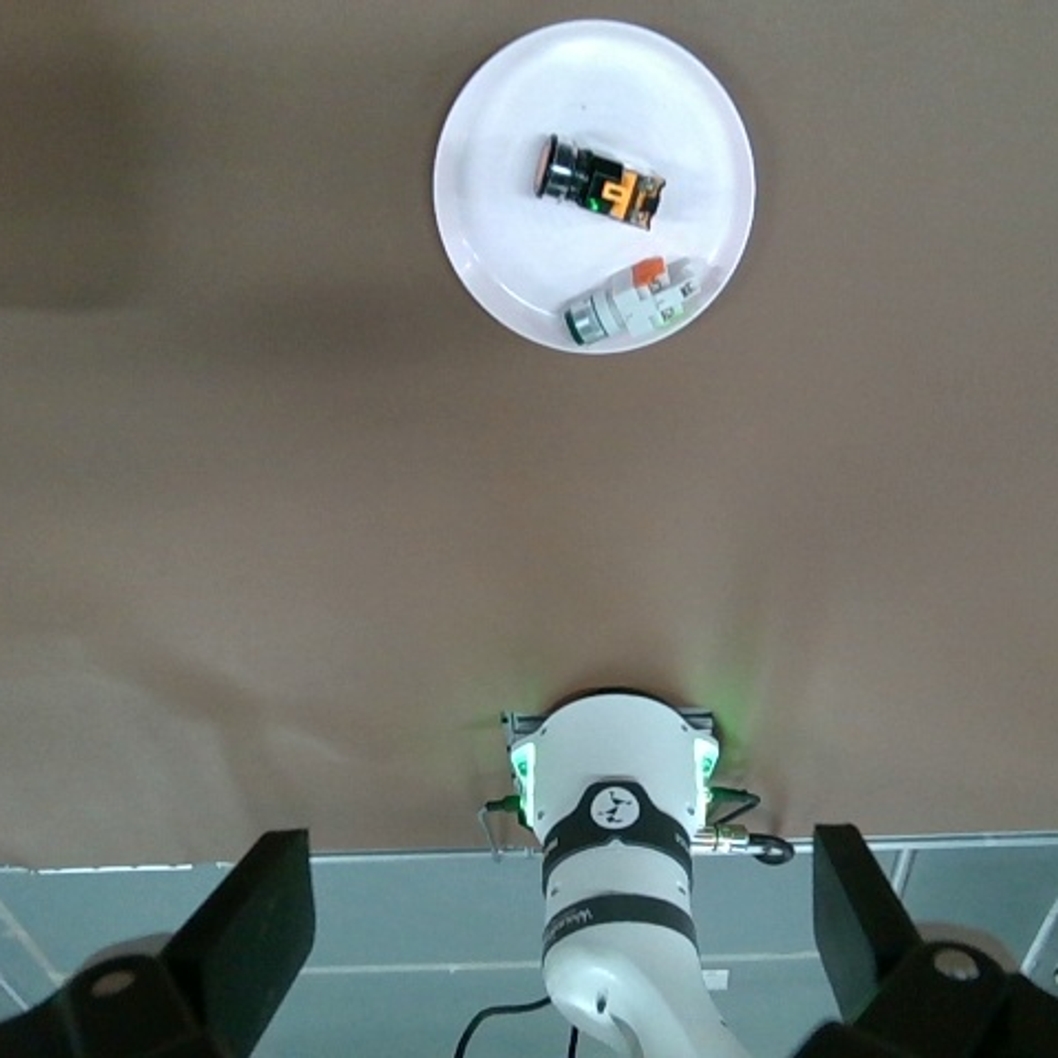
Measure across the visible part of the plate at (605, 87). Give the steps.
Actual size ≈ 18.3 cm
Edges: (435, 187), (754, 187)
Apparent size = 754 - 435 = 319 px
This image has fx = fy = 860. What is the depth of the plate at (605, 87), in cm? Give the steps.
Distance = focal length × actual size / apparent size = 860 × 18.3 / 319 = 49.3 cm
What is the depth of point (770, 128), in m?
0.482
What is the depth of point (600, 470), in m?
0.610
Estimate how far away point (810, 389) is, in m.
0.576
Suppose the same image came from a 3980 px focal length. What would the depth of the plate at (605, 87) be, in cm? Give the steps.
Distance = focal length × actual size / apparent size = 3980 × 18.3 / 319 = 228.3 cm
